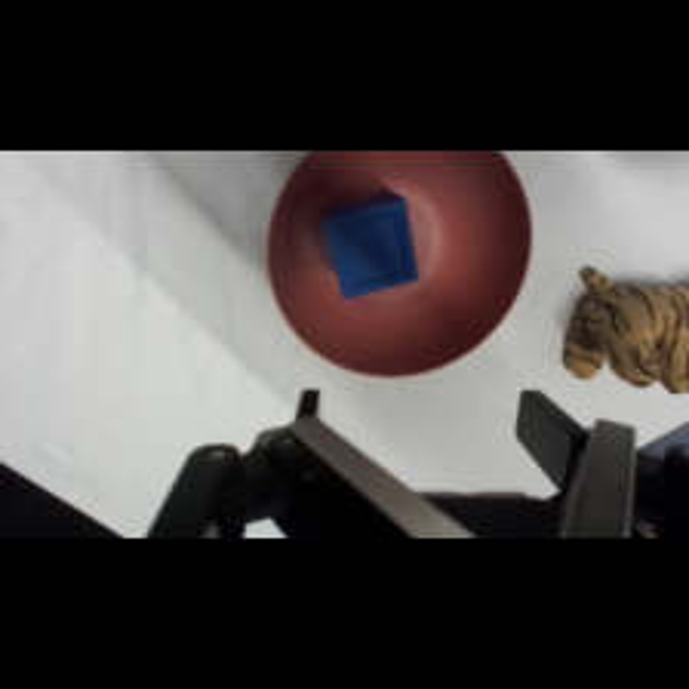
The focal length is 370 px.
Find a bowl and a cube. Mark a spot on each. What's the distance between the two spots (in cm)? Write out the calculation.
Bowl: pixel (462, 293), depth ≈ 29.6 cm
Cube: pixel (370, 244), depth ≈ 27.6 cm
Difference in the image plane ≈ 8.2 cm
Depth difference = 29.6 − 27.6 = 2.0 cm
Total distance = √(difference in the image plane² + depth difference²) = √(8.2² + 2.0²) = 8.4 cm
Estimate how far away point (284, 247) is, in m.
0.265
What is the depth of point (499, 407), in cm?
36.7
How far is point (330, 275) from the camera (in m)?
0.305
